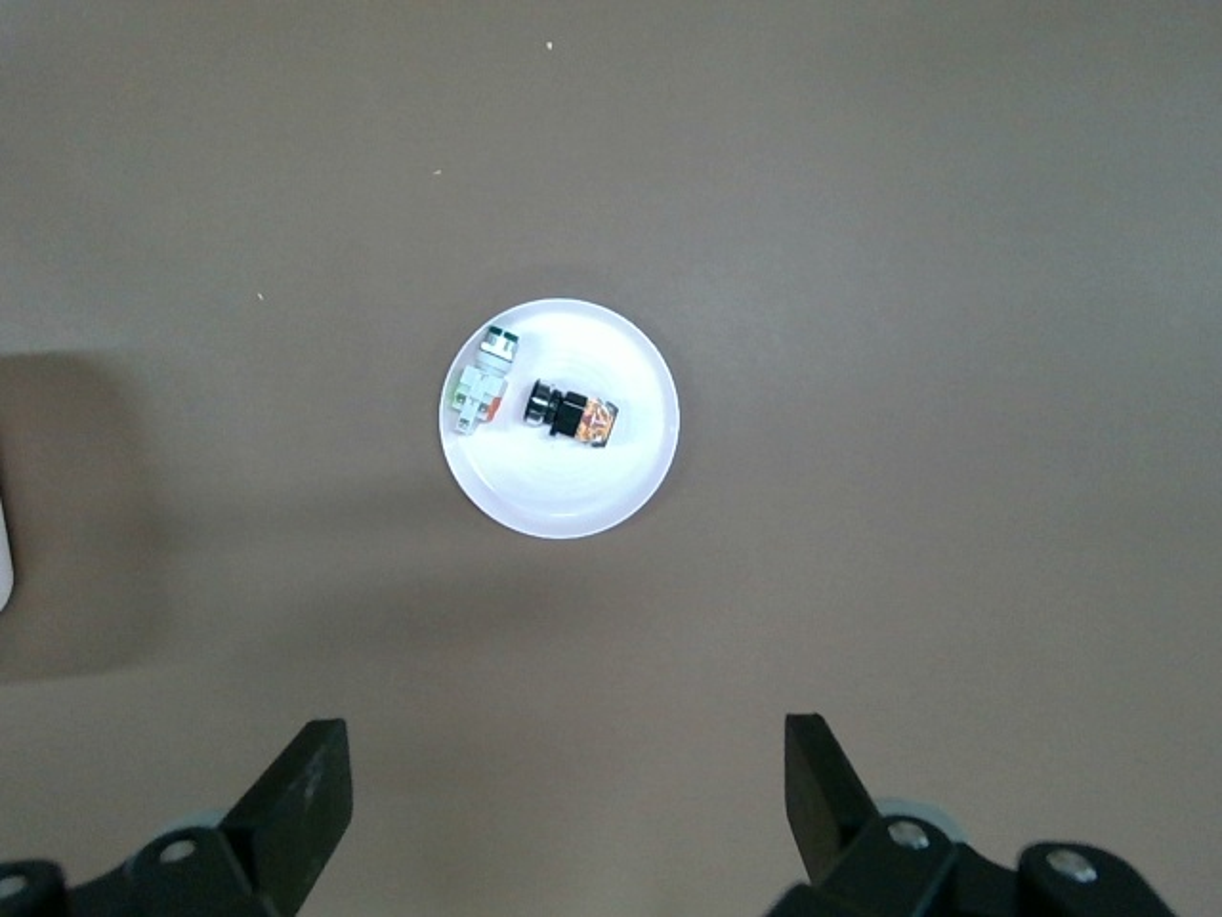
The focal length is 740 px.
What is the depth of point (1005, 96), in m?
0.572
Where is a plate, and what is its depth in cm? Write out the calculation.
Position in the image: (545, 486)
Endpoints: (559, 298), (559, 537)
Span in pixels = 537 - 298 = 239 px
True span ≈ 18.5 cm
Distance = focal length × true span / span in pixels = 740 × 18.5 / 239 = 57.3 cm
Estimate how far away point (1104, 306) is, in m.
0.590
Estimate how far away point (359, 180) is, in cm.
56.3
